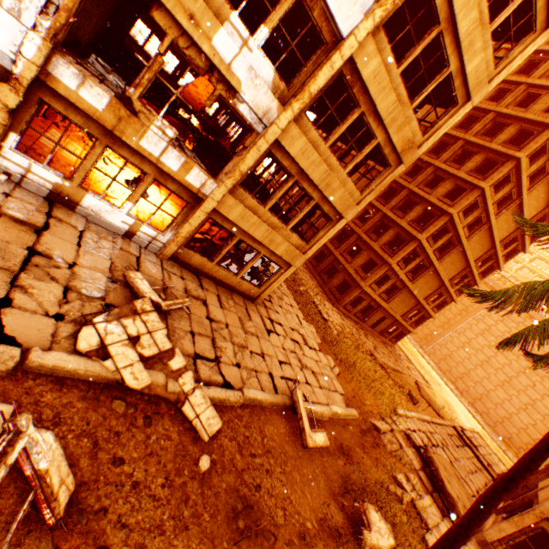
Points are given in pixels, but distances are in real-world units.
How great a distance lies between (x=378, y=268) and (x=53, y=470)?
25.1 m

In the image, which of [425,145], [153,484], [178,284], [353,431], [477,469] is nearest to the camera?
[153,484]

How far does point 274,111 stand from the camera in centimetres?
806

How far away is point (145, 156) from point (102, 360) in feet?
18.0

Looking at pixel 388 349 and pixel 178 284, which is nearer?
pixel 178 284

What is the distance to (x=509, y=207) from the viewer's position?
81.3 ft

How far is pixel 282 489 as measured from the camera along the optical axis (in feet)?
21.7

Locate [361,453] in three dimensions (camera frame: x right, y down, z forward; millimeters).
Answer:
(3459, 7106, 10906)

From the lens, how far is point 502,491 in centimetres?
416

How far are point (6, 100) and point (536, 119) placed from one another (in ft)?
103

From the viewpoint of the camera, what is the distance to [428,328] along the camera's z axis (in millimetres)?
56625

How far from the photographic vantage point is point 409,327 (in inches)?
1316

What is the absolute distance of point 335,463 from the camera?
9.38 meters

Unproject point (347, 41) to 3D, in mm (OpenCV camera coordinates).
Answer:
(2000, -6350, 7484)

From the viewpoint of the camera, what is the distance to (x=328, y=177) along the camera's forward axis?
10.1m

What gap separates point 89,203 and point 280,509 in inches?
370

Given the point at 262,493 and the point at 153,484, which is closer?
the point at 153,484

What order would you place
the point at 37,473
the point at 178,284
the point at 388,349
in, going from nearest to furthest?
the point at 37,473 → the point at 178,284 → the point at 388,349

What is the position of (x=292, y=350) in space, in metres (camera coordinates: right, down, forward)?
(0.85, 3.50, 12.66)

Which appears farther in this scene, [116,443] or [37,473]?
[116,443]

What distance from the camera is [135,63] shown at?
54.4 ft

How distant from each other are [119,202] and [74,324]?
5.78 meters

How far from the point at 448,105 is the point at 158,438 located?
14211mm
